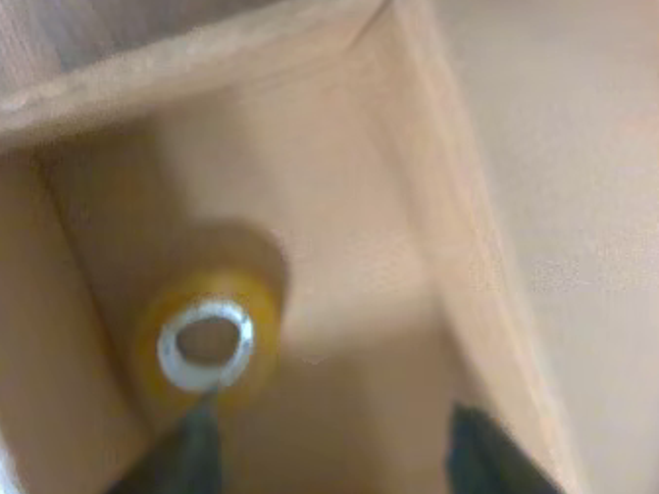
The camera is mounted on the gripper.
Is the tape roll at (214, 296) less than 9.4 centimeters from where the fingers end? -> No
